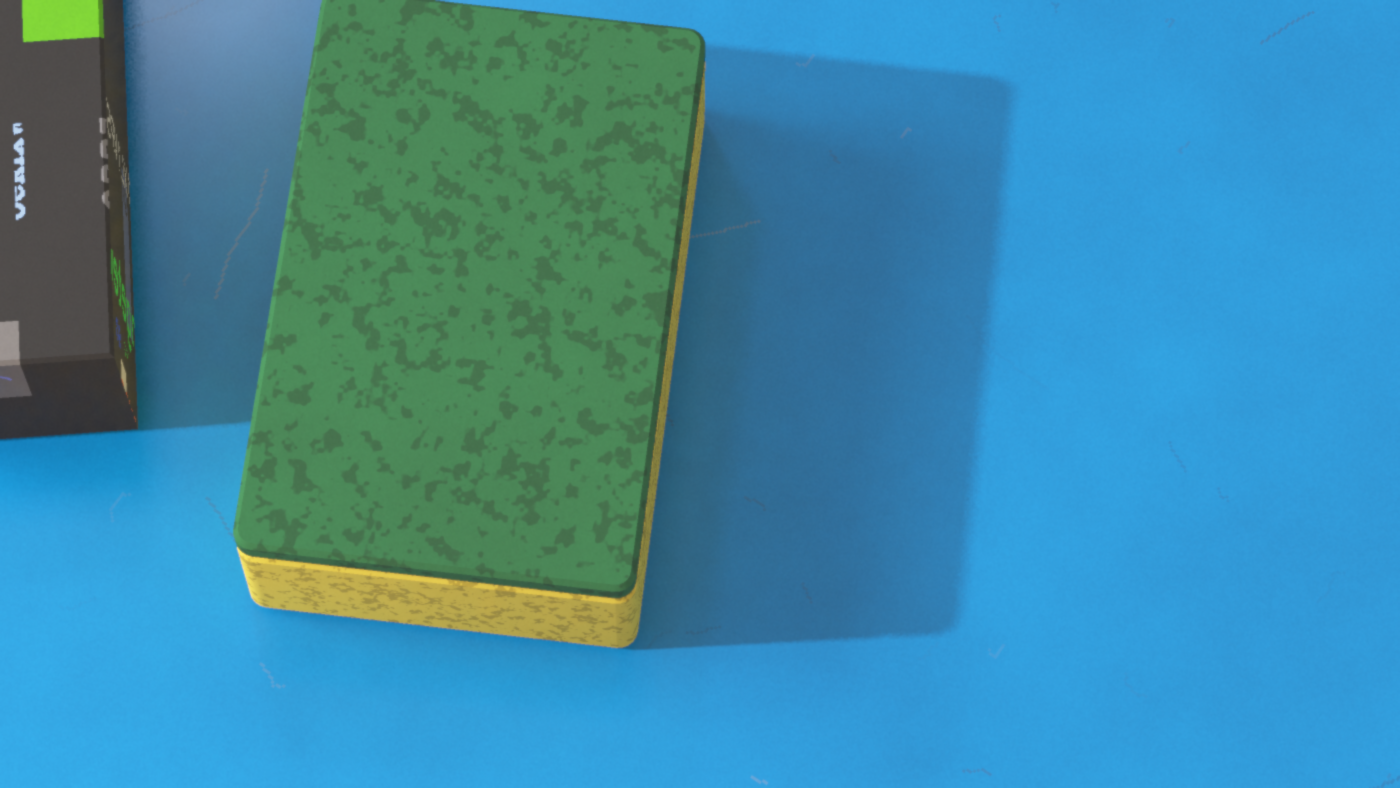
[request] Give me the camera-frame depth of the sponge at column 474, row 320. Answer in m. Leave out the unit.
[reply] 0.82
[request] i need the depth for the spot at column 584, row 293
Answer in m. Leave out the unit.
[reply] 0.82
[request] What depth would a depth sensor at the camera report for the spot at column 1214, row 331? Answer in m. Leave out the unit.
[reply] 0.86
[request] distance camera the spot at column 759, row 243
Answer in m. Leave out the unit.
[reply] 0.86
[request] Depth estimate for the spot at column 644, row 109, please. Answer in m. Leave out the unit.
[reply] 0.83
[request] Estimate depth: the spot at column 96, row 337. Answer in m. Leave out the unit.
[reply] 0.81
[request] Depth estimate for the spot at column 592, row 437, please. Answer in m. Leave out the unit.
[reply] 0.81
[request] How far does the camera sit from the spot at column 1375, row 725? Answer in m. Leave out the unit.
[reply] 0.83
